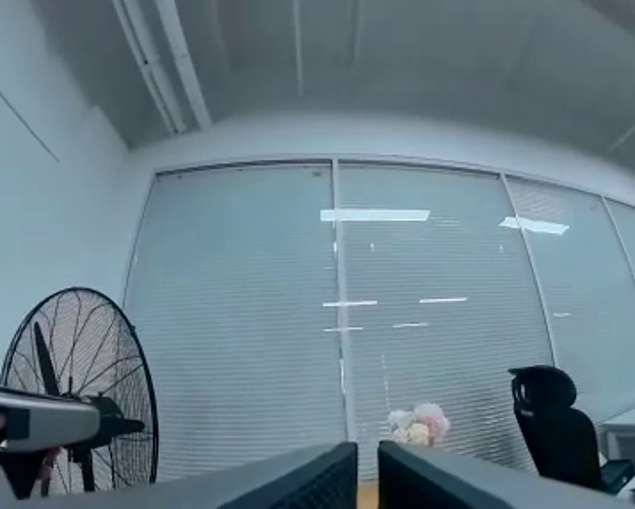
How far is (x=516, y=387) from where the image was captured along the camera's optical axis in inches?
29.22

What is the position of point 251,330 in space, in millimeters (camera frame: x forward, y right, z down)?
(1166, -299, 327)

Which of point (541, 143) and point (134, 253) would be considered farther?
point (541, 143)

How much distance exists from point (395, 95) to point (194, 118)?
144.0 cm

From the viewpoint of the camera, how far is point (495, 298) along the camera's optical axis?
3.874 ft

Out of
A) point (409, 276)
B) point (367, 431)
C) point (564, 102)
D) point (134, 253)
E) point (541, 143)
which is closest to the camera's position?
point (367, 431)

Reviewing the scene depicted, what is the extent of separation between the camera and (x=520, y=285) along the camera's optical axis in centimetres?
120.8

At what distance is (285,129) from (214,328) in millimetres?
1298

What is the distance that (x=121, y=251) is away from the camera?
138.0 centimetres

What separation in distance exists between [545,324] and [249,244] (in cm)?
162.4

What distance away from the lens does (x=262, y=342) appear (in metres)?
1.139

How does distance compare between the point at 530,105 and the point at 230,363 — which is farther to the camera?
the point at 530,105

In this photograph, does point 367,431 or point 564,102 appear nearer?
point 367,431

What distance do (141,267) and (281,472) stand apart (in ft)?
5.139

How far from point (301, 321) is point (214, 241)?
621 millimetres

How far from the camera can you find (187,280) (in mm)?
1293

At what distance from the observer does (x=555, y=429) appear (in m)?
0.530

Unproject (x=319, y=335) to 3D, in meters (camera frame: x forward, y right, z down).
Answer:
(1.142, 0.002, 0.351)

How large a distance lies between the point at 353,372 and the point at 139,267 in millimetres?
1211

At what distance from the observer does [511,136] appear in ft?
5.914

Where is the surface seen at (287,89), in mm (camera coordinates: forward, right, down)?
(1949, -250, -1230)

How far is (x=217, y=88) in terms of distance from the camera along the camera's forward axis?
6.538 ft

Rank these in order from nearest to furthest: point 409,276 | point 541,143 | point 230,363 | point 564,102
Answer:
point 230,363
point 409,276
point 541,143
point 564,102
